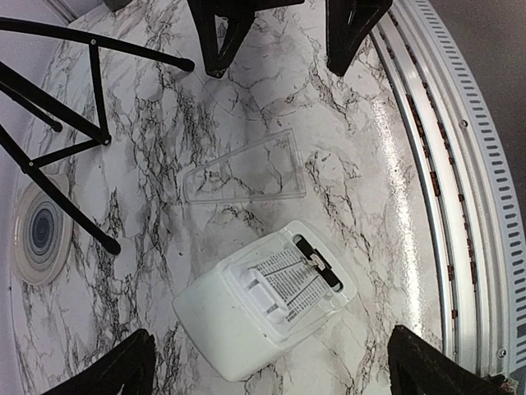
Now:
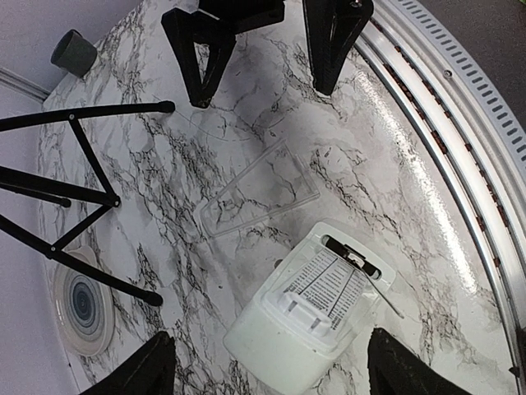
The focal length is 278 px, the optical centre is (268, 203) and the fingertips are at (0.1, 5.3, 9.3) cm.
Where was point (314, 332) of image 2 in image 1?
[269, 317]
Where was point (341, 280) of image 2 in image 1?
[304, 279]
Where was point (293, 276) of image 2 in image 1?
[260, 260]
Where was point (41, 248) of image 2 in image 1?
[20, 160]
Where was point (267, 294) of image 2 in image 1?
[231, 265]
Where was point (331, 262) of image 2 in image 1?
[298, 261]
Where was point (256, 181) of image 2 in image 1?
[248, 162]
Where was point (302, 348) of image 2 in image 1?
[253, 329]
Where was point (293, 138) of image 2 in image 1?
[297, 134]
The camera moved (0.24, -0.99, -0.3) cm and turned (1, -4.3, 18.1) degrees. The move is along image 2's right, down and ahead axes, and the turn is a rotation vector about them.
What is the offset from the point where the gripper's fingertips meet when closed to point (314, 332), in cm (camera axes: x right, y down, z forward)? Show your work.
Same point in image 1: (269, 317)
Lens distortion: too large to triangulate
Estimated depth ~ 8.8 cm
Right of the camera ~ 1.6 cm
Down from the camera ~ 4.5 cm
From the fingertips = (right, down, depth) - fingertips = (1.6, 4.5, 8.8) - (0.1, 5.3, 9.3) = (1.5, -0.8, -0.5) cm
Would closing now pinch that exact spot? yes
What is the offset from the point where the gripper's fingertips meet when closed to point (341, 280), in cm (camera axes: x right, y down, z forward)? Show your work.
Same point in image 1: (304, 279)
Lens distortion: too large to triangulate
Estimated depth ~ 15.4 cm
Right of the camera ~ 4.3 cm
Down from the camera ~ 4.5 cm
From the fingertips = (right, down, depth) - fingertips = (4.3, 4.5, 15.4) - (0.1, 5.3, 9.3) = (4.2, -0.8, 6.1) cm
Would closing now pinch that exact spot? no
